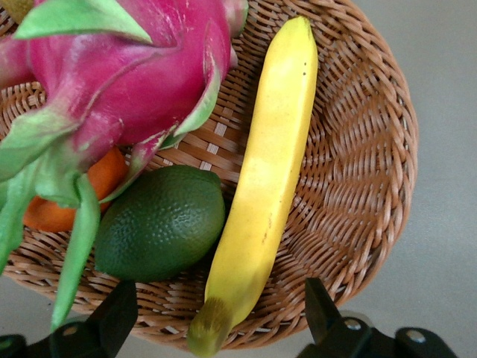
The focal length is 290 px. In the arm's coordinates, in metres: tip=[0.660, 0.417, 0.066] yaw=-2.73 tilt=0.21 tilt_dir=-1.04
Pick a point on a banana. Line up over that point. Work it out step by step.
Banana: at (244, 257)
Where the gripper would land: (221, 285)
Gap right in the picture ≈ 0.014 m
Gap up in the picture ≈ 0.016 m
Picture right, in the arm's axes = (cos(yaw), sin(yaw)) = (cos(-2.73), sin(-2.73)) = (-0.916, -0.400)
Picture up, in the arm's axes = (-sin(yaw), cos(yaw)) = (0.400, -0.916)
Move = gap right × picture right + gap up × picture up = 0.014 × (-0.916, -0.400) + 0.016 × (0.400, -0.916) = (-0.006, -0.020) m
Target = tip + move = (0.660, 0.417) + (-0.006, -0.020) = (0.654, 0.397) m
Length of the move = √((-0.006)² + (-0.020)²) = 0.021 m
Lined up before the move (within 0.02 m)? 0.021 ≥ 0.02, so no
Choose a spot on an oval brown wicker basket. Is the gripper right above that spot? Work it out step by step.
Oval brown wicker basket: at (350, 210)
Where the gripper would land: (221, 285)
Gap right in the picture ≈ 0.082 m
Gap up in the picture ≈ 0.041 m
Picture right, in the arm's axes = (cos(yaw), sin(yaw)) = (cos(-2.73), sin(-2.73)) = (-0.916, -0.400)
Picture up, in the arm's axes = (-sin(yaw), cos(yaw)) = (0.400, -0.916)
Move = gap right × picture right + gap up × picture up = 0.082 × (-0.916, -0.400) + 0.041 × (0.400, -0.916) = (-0.059, -0.070) m
Target = tip + move = (0.660, 0.417) + (-0.059, -0.070) = (0.601, 0.347) m
Length of the move = √((-0.059)² + (-0.070)²) = 0.092 m
Lined up (within 0.02 m)? 0.092 ≥ 0.02, so no
